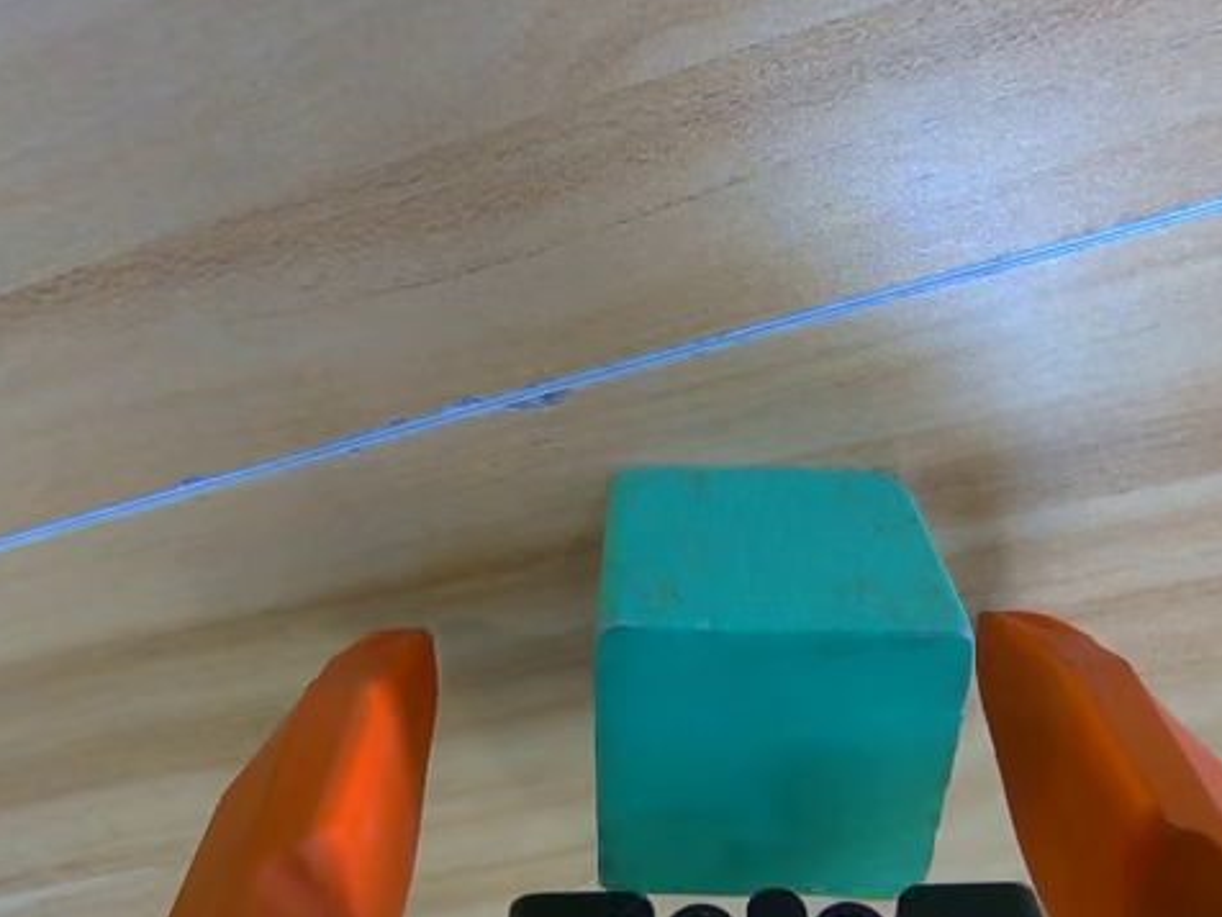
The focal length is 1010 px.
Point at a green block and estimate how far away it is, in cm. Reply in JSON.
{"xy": [786, 633], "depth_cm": 10.3}
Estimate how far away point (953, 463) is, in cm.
13.8
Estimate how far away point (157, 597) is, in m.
0.152
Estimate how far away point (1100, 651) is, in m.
0.119
